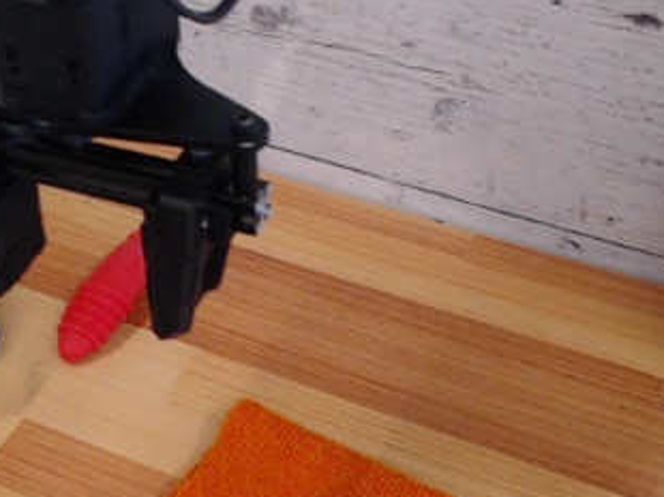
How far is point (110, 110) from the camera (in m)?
0.312
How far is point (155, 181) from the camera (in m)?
0.324
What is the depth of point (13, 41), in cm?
30.4
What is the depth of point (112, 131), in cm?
31.1
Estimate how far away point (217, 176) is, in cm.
31.9
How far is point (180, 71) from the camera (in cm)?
32.5
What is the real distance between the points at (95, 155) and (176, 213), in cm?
3.3
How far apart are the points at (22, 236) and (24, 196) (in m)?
0.012
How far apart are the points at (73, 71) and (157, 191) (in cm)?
3.6
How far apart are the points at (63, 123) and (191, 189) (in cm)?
3.5
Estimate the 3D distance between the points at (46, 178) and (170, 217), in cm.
4.3
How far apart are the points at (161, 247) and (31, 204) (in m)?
0.063
